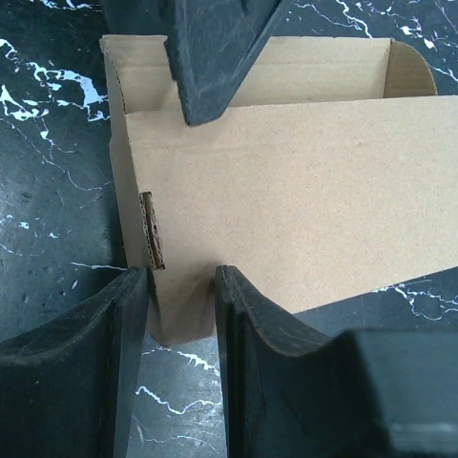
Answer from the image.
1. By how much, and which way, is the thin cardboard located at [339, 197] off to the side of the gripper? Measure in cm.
7.3 cm to the right
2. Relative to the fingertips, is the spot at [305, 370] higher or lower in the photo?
lower
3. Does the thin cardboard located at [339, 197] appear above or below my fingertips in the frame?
above
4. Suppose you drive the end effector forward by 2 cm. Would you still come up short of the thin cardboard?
yes
